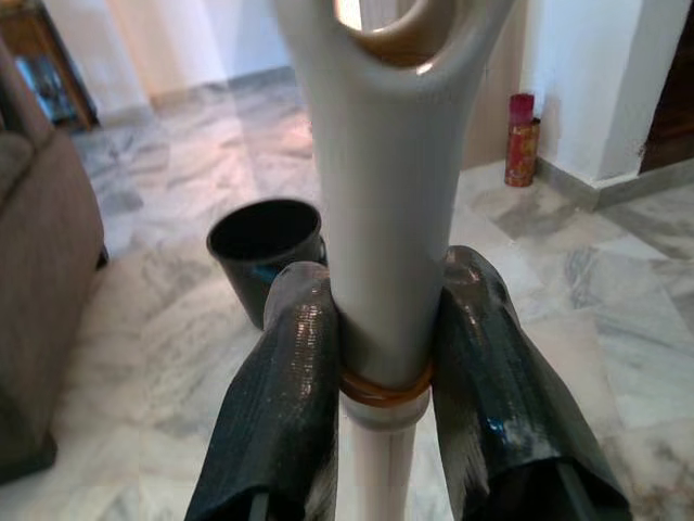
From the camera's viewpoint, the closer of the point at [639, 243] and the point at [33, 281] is the point at [33, 281].
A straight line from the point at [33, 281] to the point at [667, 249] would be 157.0 centimetres long.
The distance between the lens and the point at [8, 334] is 83.5 centimetres.
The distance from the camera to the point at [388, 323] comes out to 7.6 centimetres.
